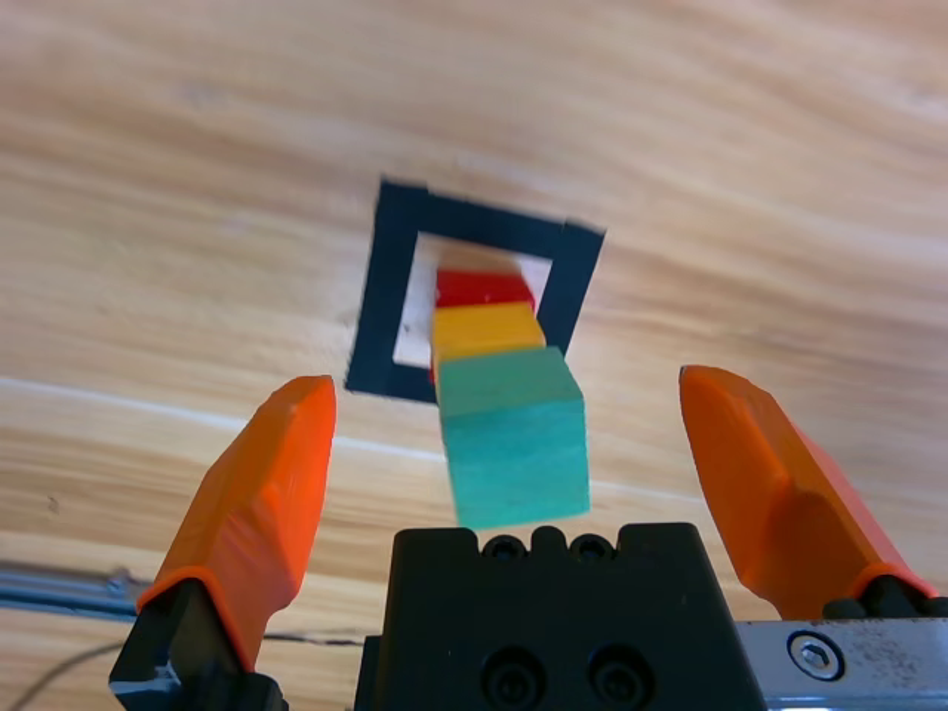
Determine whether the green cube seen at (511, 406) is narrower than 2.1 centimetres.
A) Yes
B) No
B)
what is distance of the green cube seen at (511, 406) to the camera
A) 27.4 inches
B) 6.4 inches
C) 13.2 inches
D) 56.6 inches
B)
